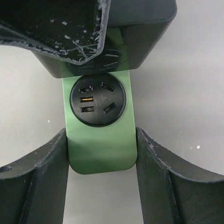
> the round multi-socket at x=97, y=102 less than 2 in from the end effector fingertips
(yes/no)
yes
